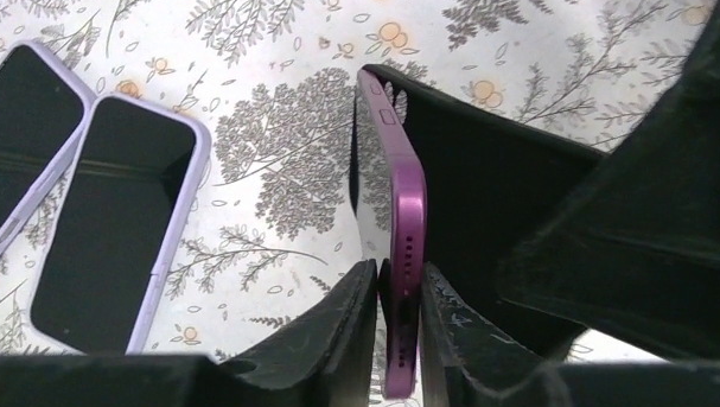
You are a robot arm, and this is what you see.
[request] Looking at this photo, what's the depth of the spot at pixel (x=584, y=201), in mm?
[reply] I'd say 127 millimeters.
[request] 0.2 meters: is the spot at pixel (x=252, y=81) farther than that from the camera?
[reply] Yep
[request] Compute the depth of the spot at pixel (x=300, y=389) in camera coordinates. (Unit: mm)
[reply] It's roughly 58 millimeters from the lens.
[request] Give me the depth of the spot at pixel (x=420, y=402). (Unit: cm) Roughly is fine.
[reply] Depth: 26 centimeters.
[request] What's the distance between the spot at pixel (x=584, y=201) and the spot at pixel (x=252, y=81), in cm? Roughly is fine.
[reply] About 22 centimeters apart.
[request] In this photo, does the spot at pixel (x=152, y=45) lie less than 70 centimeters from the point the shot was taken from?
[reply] Yep
